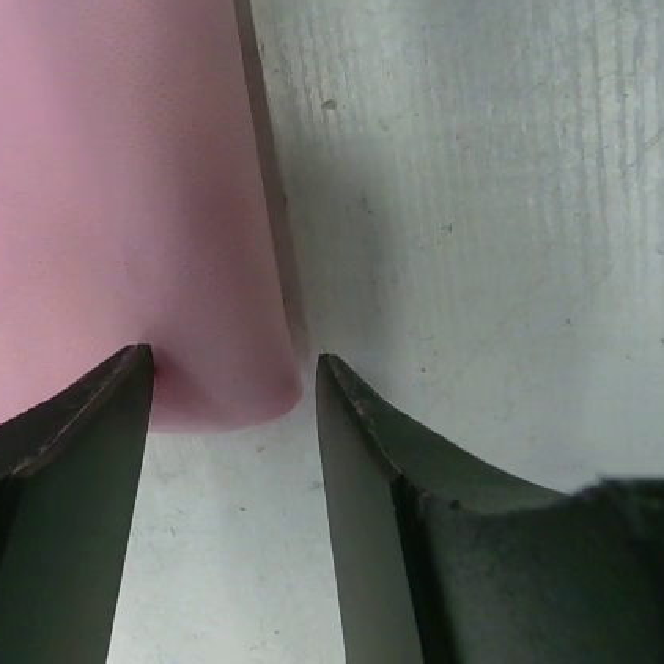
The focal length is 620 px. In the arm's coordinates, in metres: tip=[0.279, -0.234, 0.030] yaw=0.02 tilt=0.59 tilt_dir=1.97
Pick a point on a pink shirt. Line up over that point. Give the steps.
Pink shirt: pixel (3, 145)
Spot straight below the gripper: (230, 364)
Offset right in the image ≈ -0.056 m
Offset up in the image ≈ 0.050 m
Image right, in the arm's axes = (cos(yaw), sin(yaw)) = (cos(0.02), sin(0.02)) = (1.000, 0.020)
Image up, in the arm's axes = (-sin(yaw), cos(yaw)) = (-0.020, 1.000)
Move = offset right * image right + offset up * image up = -0.056 * (1.000, 0.020) + 0.050 * (-0.020, 1.000) = (-0.057, 0.049) m
Goal = tip + move = (0.279, -0.234) + (-0.057, 0.049) = (0.222, -0.185) m
Distance to move = sqrt((-0.057)^2 + 0.049^2) = 0.075 m
Lined up before moving (within 0.02 m)? 0.075 >= 0.02, so no
